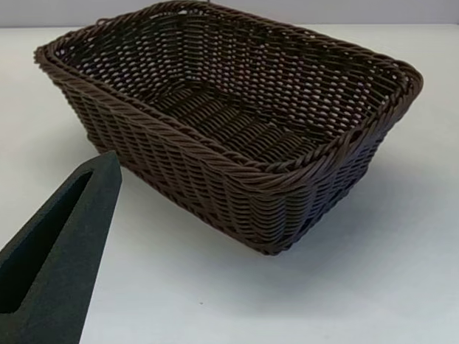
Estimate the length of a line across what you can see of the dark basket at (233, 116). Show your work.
Actual size ≈ 19.4 cm
Edges: (150, 185), (264, 18)
Size in the image = √((264 − 150)² + (185 − 18)²) = 202 px
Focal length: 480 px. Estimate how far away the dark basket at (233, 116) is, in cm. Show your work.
Distance from the camera = focal length × actual size / size in the image = 480 × 19.4 / 202 = 46.1 cm
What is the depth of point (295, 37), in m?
0.44
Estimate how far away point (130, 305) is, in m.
0.33
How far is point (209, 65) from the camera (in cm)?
52.5
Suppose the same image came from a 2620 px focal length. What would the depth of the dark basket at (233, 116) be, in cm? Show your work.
Distance from the camera = focal length × actual size / size in the image = 2620 × 19.4 / 202 = 251.6 cm
